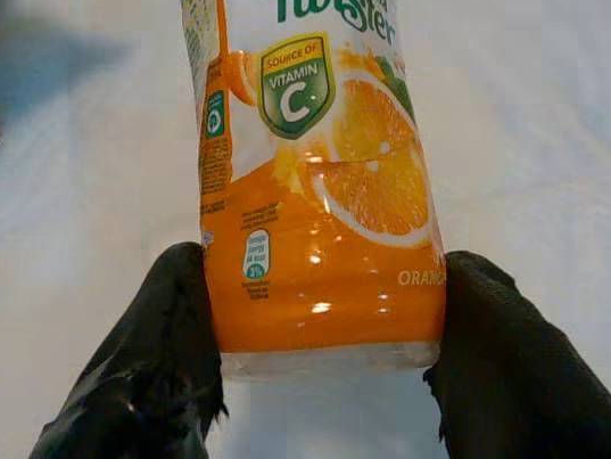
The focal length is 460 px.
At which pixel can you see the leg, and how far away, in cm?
leg not visible
